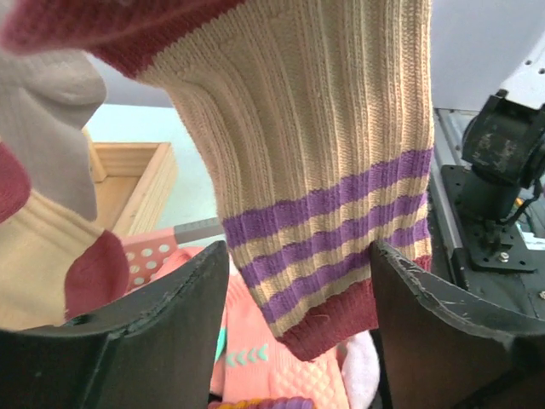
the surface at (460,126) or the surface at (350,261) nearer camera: The surface at (350,261)
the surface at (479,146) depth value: 37cm
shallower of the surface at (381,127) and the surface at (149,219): The surface at (381,127)
